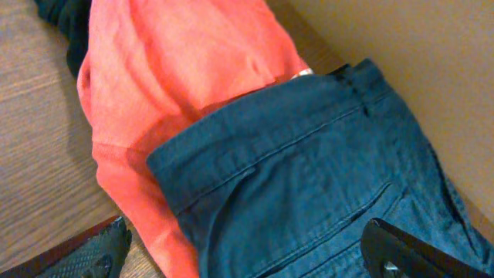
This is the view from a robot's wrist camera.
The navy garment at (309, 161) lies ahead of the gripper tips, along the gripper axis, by 65 mm.
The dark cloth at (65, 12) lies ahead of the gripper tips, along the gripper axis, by 137 mm.
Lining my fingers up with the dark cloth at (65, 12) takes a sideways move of 136 mm left.
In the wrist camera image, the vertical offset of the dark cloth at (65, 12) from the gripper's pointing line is 80 mm up.
